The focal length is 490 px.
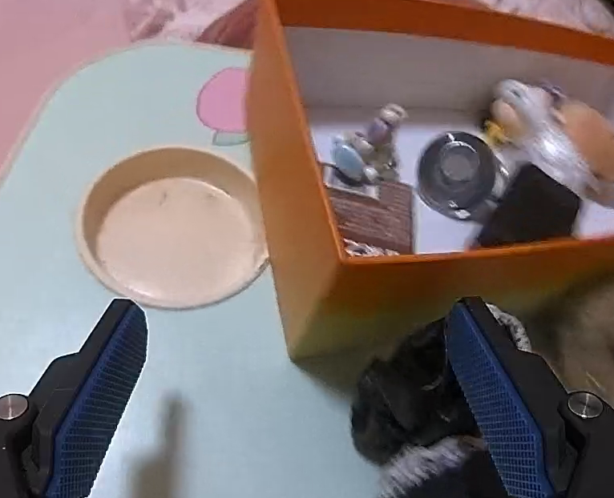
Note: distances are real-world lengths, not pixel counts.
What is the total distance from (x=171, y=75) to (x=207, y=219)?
0.090m

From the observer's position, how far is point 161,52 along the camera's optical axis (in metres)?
0.245

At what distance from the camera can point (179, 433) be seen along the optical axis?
143 millimetres

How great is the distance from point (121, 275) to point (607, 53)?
28.2cm

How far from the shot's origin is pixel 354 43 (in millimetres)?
204

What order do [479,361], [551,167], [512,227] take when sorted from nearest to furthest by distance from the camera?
1. [479,361]
2. [512,227]
3. [551,167]

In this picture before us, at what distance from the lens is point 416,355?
134 millimetres

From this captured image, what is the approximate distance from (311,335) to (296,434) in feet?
0.110

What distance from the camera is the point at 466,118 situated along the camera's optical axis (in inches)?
9.76

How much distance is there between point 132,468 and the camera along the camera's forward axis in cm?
13.2

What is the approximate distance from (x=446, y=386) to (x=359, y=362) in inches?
1.86

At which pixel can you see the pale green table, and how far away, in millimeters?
(216, 471), 138 millimeters

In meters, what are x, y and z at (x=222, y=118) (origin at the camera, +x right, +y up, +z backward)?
(-0.040, 0.061, -0.225)

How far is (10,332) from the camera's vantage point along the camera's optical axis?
0.145m

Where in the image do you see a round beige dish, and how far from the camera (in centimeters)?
(173,228), 19.4 centimeters

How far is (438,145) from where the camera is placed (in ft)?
0.682

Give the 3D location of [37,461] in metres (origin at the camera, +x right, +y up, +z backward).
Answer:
(-0.042, -0.036, -0.066)

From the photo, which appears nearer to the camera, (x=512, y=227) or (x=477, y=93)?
(x=512, y=227)

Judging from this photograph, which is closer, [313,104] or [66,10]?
[313,104]
